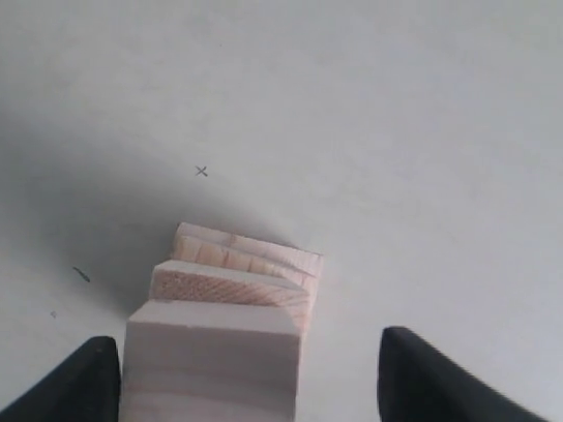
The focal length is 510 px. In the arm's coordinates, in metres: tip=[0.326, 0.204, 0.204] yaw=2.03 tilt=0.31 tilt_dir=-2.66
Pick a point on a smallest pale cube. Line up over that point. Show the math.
Smallest pale cube: pixel (206, 421)
Spot straight below the gripper: (247, 371)
Gap right in the picture ≈ -0.009 m
Gap up in the picture ≈ -0.010 m
Picture right, in the arm's axes = (cos(yaw), sin(yaw)) = (cos(2.03), sin(2.03)) = (-0.443, 0.896)
Picture up, in the arm's axes = (-sin(yaw), cos(yaw)) = (-0.896, -0.443)
Move = gap right × picture right + gap up × picture up = -0.009 × (-0.443, 0.896) + (-0.010) × (-0.896, -0.443) = (0.013, -0.004) m
Target = tip + move = (0.326, 0.204) + (0.013, -0.004) = (0.339, 0.200) m
Length of the move = √(0.013² + (-0.004)²) = 0.014 m
Already lined up (within 0.02 m)? 0.014 < 0.02, so yes
